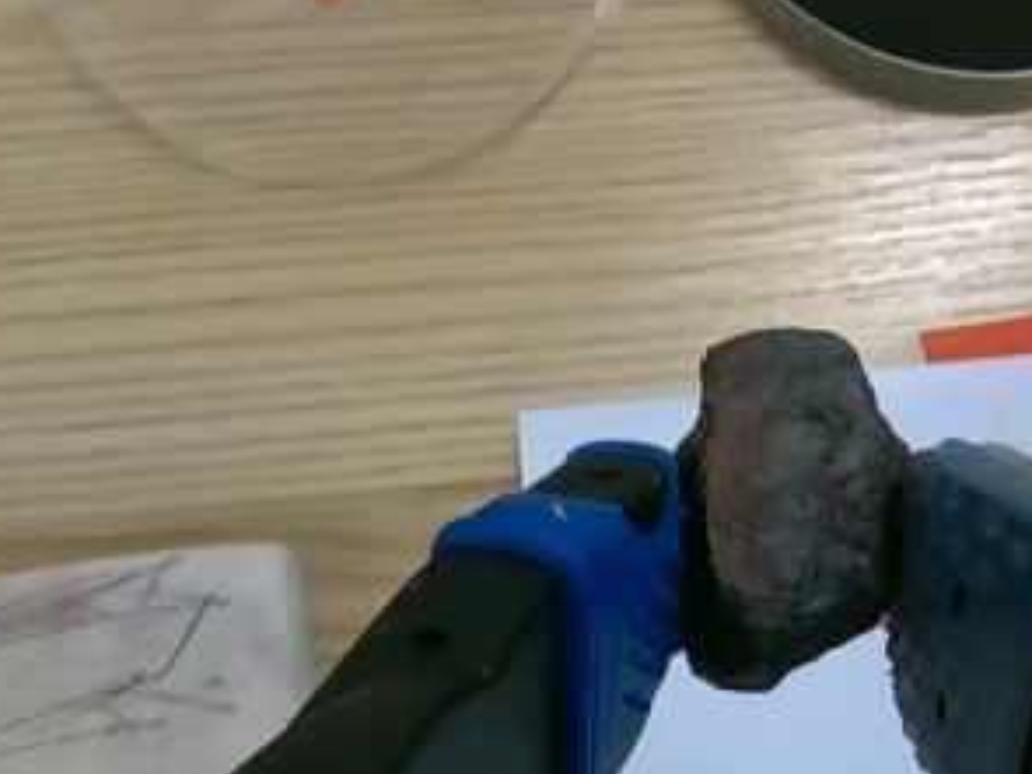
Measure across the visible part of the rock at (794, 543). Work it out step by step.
True span ≈ 3.2 cm
Edges: (794, 330), (794, 667)
Span in pixels = 667 - 330 = 337 px
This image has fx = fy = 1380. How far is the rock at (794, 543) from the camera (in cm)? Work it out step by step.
Distance from the camera = focal length · true span / span in pixels = 1380 · 3.2 / 337 = 13.1 cm
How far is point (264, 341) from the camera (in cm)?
20.1
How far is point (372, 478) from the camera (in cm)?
19.8
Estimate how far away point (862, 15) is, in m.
0.207
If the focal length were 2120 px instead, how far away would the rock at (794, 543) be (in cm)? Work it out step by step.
Distance from the camera = focal length · true span / span in pixels = 2120 · 3.2 / 337 = 20.1 cm
